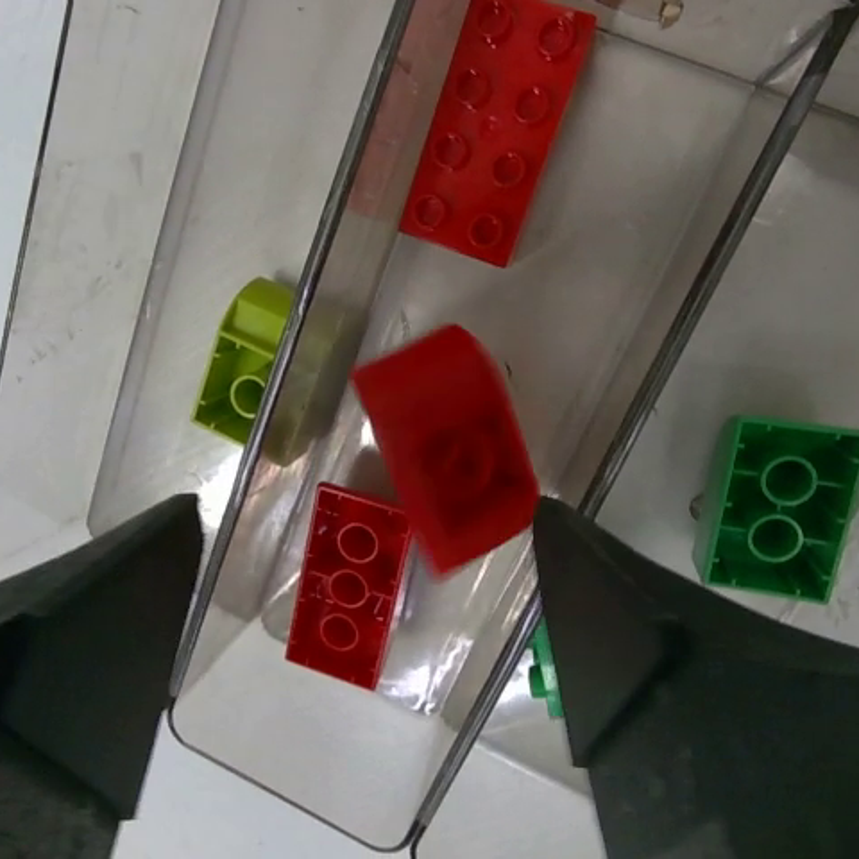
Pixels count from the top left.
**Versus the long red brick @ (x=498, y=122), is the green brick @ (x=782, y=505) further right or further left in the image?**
right

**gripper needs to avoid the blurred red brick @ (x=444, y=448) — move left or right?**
left

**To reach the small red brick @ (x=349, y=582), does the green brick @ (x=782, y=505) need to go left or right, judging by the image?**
left

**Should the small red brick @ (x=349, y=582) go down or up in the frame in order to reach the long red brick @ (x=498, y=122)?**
up

